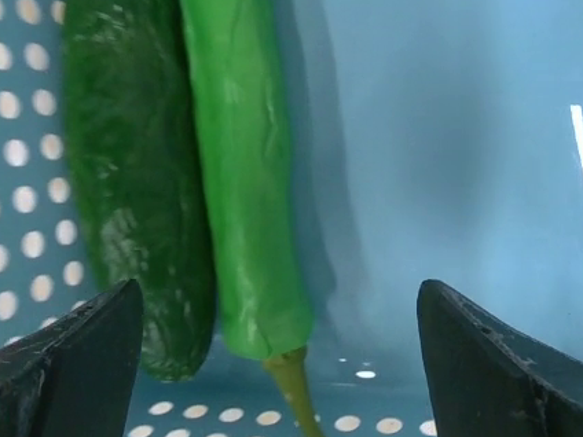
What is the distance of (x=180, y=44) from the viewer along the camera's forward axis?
197 mm

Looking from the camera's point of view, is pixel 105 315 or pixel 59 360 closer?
pixel 59 360

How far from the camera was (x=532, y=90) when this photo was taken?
187 mm

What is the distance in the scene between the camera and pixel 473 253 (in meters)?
0.205

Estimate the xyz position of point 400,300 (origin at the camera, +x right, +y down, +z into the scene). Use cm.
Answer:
(4.0, 3.0, 21.7)

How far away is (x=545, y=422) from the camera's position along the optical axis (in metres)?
0.076

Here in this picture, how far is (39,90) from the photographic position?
0.193 metres

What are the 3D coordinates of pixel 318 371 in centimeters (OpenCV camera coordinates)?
(1.1, 6.0, 23.3)

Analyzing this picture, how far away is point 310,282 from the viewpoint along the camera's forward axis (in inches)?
8.87

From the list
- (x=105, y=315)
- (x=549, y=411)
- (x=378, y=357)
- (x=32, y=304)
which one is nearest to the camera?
(x=549, y=411)

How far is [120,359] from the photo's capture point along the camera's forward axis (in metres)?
0.127

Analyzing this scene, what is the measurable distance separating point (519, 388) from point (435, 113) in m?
0.128

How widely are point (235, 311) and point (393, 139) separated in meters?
0.079

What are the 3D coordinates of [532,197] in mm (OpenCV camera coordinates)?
(80, -7, 195)

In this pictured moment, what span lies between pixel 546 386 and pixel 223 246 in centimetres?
13.0

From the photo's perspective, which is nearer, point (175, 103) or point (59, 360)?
point (59, 360)

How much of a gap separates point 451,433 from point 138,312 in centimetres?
7.5

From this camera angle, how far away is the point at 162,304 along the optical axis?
200mm

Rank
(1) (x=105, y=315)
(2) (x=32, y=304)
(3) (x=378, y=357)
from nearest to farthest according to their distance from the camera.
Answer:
(1) (x=105, y=315) → (2) (x=32, y=304) → (3) (x=378, y=357)

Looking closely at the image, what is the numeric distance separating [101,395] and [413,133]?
13.2cm

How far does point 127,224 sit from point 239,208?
0.123ft

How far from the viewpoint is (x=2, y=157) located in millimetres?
179
